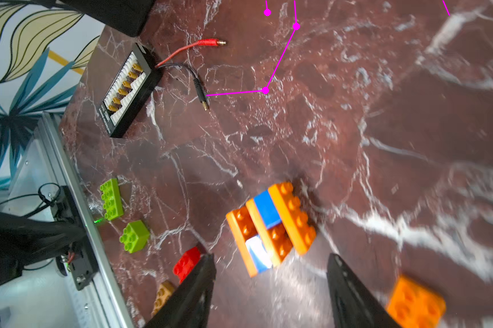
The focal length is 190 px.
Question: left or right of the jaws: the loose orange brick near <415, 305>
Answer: right

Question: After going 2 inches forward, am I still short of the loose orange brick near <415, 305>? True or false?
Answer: False

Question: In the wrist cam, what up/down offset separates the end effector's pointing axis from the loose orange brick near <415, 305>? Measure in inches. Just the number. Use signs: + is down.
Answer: +3.3

